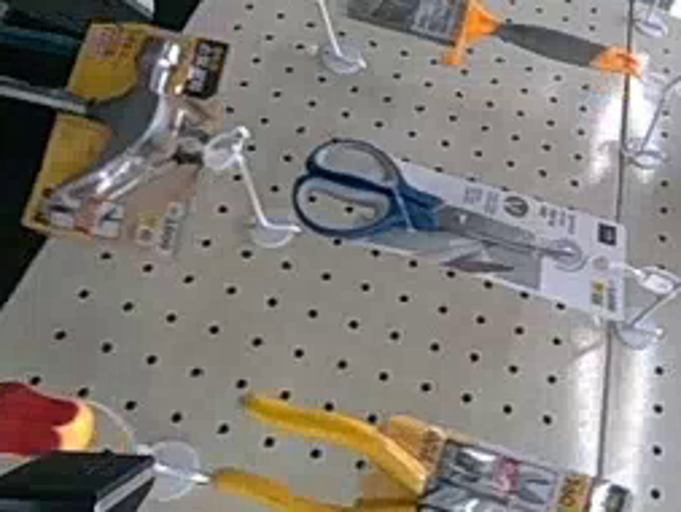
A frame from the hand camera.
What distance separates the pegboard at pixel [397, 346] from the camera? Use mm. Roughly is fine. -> around 406 millimetres
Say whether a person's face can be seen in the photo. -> No, there isn't one.
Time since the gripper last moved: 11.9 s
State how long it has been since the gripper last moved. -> It has been 11.9 seconds since the gripper last moved.
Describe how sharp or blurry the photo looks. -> The photo is somewhat blurry and low in resolution.
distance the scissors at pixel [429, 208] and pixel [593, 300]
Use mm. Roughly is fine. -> around 112 millimetres
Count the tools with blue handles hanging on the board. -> One.
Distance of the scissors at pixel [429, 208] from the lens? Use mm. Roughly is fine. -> around 350 millimetres
